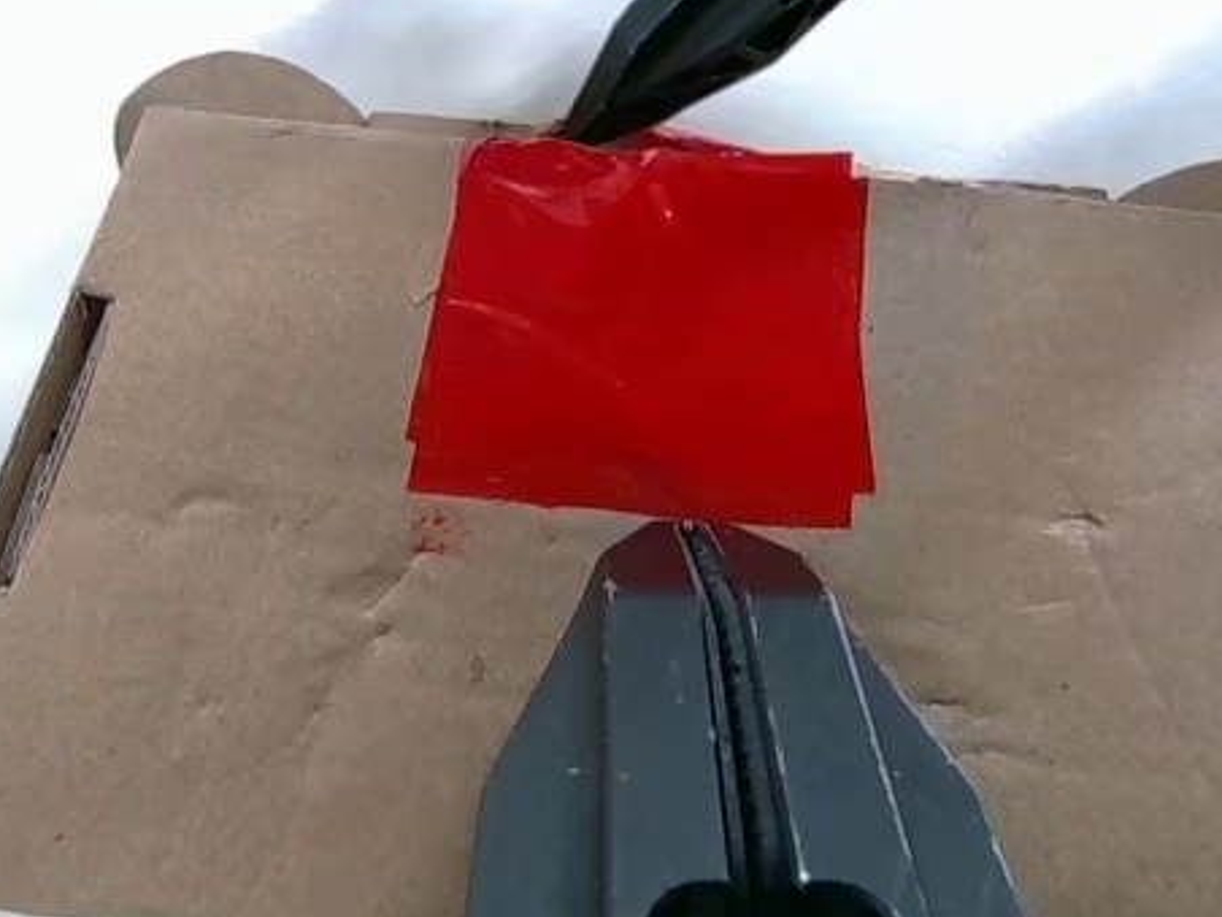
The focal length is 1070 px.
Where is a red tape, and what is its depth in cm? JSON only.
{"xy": [644, 350], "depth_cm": 12.1}
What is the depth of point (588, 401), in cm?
11.8
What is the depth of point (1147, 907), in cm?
9.2
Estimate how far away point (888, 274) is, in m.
0.125
